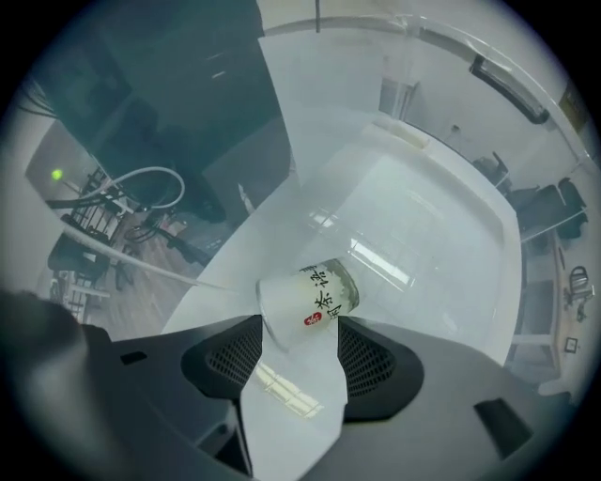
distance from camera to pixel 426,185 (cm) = 23.1
